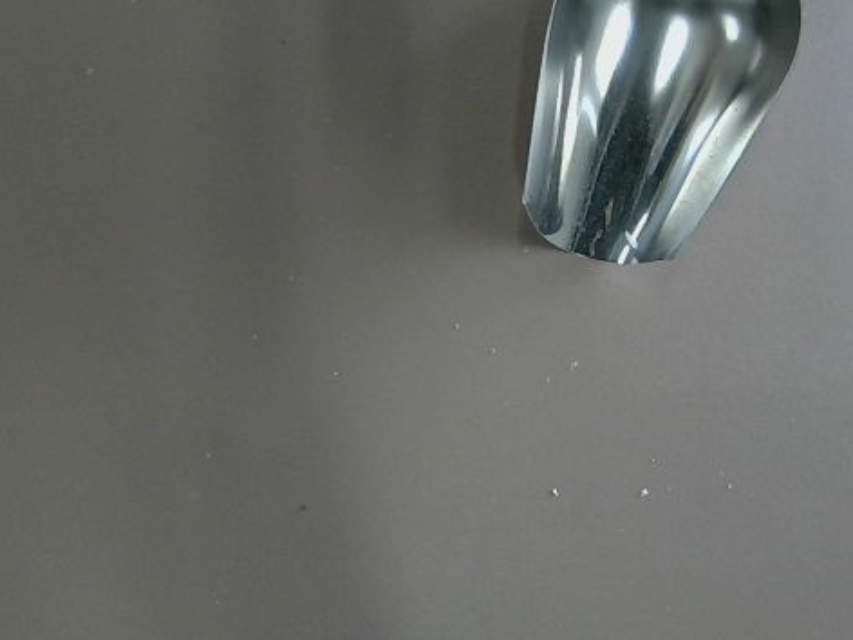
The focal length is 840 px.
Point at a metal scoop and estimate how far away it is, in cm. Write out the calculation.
Location: (674, 24)
Edge pixels: (556, 4), (796, 45)
Span in pixels = sqrt((796 - 556)**2 + (45 - 4)**2) = 243 px
Real span ~ 9.5 cm
Distance = focal length * real span / span in pixels = 840 * 9.5 / 243 = 32.8 cm
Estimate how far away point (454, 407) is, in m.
0.355
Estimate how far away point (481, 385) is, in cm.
35.6
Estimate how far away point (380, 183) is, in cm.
35.0
